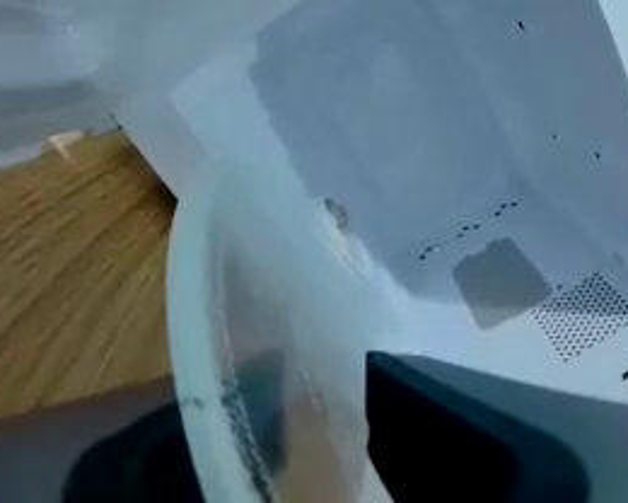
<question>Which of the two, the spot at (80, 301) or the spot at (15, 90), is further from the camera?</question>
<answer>spot at (80, 301)</answer>
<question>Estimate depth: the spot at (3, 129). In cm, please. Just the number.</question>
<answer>7.7</answer>
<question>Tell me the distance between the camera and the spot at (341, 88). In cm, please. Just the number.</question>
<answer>34.5</answer>
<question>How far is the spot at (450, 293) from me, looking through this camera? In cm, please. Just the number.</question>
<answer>34.3</answer>
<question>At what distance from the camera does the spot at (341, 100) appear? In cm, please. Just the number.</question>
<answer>35.1</answer>
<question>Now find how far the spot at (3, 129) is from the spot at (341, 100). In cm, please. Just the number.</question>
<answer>32.3</answer>
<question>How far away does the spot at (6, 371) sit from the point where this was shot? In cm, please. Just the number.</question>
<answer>8.4</answer>
